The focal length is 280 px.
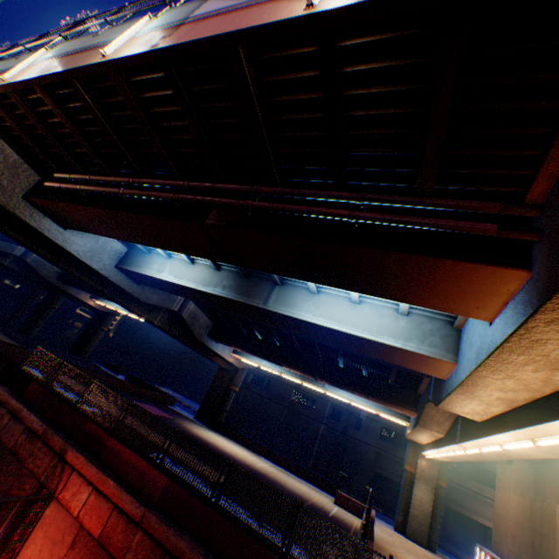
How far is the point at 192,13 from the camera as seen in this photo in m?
6.24

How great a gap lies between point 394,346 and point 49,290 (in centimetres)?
6159

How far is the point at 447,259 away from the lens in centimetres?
520

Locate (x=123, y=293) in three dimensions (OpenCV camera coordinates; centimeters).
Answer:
(-1063, 98, 1906)

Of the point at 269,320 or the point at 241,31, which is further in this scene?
the point at 269,320

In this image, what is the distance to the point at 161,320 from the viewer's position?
22.4 m

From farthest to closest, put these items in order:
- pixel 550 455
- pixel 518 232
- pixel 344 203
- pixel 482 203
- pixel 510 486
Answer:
pixel 510 486 > pixel 550 455 > pixel 344 203 > pixel 482 203 > pixel 518 232

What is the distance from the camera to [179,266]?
15.1m

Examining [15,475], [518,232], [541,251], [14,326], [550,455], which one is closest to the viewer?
[541,251]

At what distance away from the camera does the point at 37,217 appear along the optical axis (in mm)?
12906

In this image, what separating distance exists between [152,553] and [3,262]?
3953 centimetres

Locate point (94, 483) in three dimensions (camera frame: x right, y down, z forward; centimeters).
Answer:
(-643, 710, 973)

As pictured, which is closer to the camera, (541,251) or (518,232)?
(541,251)

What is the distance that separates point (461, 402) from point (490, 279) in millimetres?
6300

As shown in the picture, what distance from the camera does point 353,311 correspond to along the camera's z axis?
10945 millimetres

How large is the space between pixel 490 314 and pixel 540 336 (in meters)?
1.49

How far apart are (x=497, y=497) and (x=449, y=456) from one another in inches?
263

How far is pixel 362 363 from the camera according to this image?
19469mm

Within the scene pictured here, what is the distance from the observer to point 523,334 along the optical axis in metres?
4.78

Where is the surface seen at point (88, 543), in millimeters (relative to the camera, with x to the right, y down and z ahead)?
(-6023, 8338, 8820)

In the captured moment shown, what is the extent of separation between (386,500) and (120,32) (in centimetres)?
4689

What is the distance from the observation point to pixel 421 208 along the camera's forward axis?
19.5 ft

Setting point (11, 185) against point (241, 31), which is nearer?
point (241, 31)
